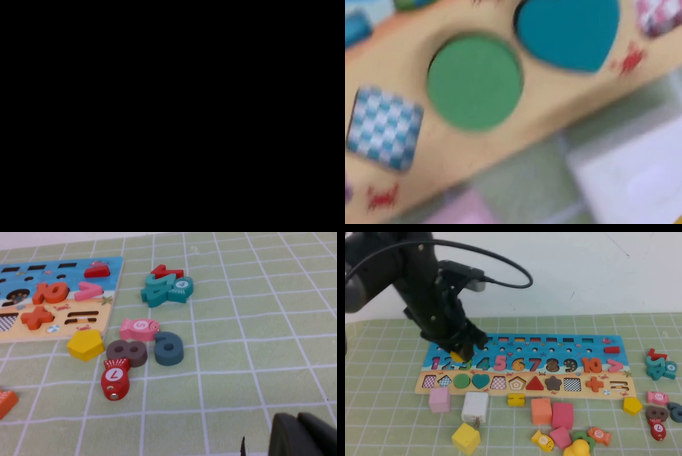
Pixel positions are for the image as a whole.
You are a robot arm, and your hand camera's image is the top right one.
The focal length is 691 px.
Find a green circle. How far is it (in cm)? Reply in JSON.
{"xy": [475, 80], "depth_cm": 25.0}
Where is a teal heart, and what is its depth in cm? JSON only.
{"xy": [570, 20], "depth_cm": 24.7}
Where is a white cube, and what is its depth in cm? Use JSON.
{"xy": [649, 175], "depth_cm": 23.8}
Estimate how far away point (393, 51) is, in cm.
25.4
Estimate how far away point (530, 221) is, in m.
0.268
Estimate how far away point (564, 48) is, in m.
0.248
